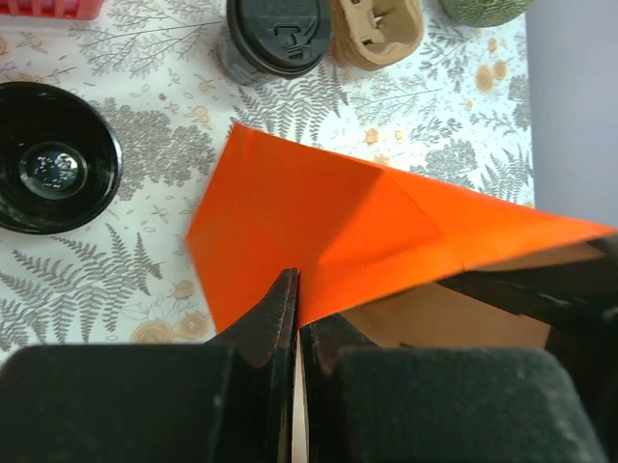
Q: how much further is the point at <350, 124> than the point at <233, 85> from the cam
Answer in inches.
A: The point at <350, 124> is 2.8 inches farther back.
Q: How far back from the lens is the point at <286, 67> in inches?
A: Somewhere near 11.9 inches.
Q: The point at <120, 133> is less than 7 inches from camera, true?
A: no
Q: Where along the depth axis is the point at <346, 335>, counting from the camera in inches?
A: 3.3 inches.
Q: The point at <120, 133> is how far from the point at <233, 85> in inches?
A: Straight line: 4.7 inches.
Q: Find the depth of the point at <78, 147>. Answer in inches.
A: About 11.8 inches from the camera.
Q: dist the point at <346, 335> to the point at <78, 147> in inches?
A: Approximately 11.8 inches.
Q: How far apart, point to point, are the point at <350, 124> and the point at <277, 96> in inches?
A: Looks like 3.8 inches.
